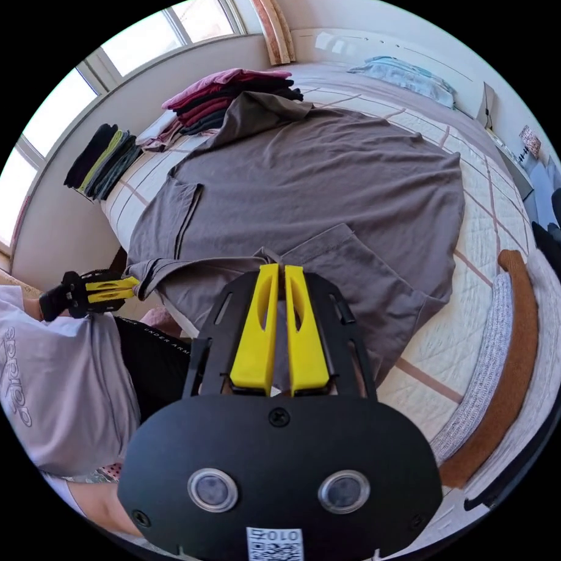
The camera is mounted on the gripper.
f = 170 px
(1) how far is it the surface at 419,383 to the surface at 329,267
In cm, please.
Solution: 17.8 centimeters.
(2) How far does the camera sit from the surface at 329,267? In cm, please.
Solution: 19.2 centimeters.
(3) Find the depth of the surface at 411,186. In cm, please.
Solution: 21.3 centimeters.
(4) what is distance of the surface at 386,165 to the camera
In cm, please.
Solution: 23.6 centimeters.
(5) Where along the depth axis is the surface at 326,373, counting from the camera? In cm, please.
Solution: 5.9 centimeters.
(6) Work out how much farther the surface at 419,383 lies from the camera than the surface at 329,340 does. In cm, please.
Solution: 6.2 centimeters.
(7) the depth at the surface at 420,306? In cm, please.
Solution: 14.5 centimeters.
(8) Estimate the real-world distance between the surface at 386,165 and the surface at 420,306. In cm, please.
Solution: 25.7 centimeters.
